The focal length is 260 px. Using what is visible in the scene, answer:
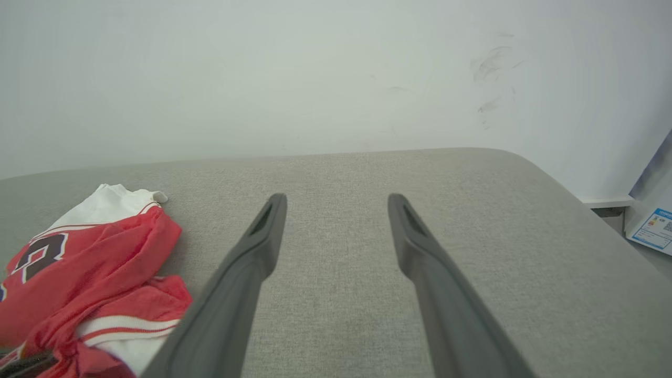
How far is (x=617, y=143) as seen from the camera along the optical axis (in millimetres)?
633

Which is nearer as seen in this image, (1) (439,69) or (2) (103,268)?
(2) (103,268)

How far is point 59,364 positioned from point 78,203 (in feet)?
1.079

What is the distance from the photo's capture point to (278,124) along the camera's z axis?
60.7 cm

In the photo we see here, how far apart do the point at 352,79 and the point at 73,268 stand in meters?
0.526

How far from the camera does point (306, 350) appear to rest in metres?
0.194

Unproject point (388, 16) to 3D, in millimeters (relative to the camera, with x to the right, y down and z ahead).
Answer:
(103, -327, 489)

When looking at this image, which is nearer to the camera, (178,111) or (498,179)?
(498,179)

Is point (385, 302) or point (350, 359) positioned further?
point (385, 302)

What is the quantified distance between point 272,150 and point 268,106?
0.359 feet

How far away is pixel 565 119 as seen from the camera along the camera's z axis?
0.601 metres

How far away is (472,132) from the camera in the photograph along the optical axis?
0.619 m

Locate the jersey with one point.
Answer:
[89, 272]

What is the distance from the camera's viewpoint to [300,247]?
0.272m

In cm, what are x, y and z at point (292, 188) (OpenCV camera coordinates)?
(-6.0, 0.3, 36.7)

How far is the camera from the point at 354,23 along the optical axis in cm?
49.6

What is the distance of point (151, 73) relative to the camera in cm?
54.0

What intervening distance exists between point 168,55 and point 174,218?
0.395 metres
